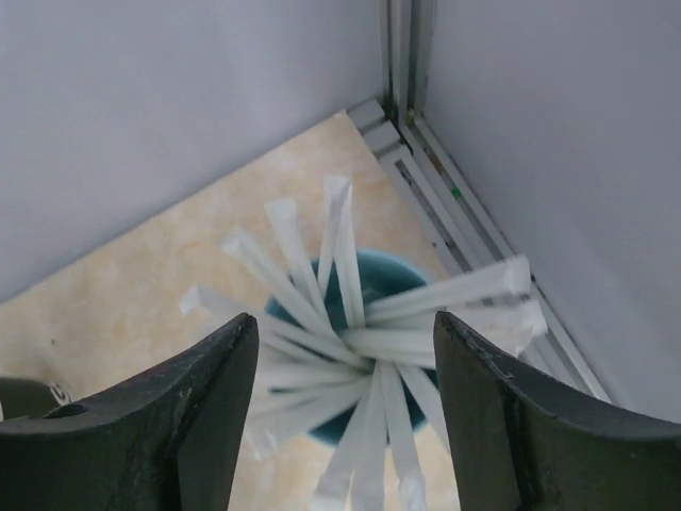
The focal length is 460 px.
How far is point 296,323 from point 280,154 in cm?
22.4

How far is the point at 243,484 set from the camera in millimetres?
379

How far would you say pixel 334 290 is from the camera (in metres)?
0.277

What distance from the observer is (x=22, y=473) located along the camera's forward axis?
4.8 cm

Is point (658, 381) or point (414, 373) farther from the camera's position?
point (658, 381)

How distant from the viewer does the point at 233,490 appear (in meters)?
0.379

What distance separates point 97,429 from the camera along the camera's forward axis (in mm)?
61

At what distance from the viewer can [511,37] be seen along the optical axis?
25.8 centimetres

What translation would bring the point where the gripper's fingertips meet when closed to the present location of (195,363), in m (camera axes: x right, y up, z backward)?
(-0.033, -0.002, 0.049)

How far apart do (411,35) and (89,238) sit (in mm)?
341

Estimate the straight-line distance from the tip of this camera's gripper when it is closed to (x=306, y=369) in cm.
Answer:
10.6

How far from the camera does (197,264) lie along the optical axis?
1.397 ft

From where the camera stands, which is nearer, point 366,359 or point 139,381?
point 139,381

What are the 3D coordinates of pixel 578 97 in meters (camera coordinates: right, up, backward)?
(0.121, 0.080, -0.229)

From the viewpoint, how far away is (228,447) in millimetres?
116

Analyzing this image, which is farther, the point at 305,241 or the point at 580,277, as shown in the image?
the point at 305,241

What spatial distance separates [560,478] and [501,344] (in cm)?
12.7

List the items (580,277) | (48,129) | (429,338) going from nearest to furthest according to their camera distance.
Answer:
(429,338)
(48,129)
(580,277)

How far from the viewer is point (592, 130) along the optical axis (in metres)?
0.232

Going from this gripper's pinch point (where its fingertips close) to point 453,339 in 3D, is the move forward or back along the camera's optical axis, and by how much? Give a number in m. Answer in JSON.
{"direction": "back", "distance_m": 0.025}

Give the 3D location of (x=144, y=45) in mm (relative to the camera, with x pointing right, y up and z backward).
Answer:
(-120, 129, -285)

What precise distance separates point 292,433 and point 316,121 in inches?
12.30

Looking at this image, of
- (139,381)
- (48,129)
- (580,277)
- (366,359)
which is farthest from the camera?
(580,277)

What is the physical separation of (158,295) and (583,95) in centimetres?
36.9

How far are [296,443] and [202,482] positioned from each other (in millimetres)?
304

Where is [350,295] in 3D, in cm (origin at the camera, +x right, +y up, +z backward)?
(0.6, -2.3, -27.1)

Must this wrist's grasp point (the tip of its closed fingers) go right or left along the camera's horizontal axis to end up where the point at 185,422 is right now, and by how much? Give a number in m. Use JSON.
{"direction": "left", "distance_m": 0.031}
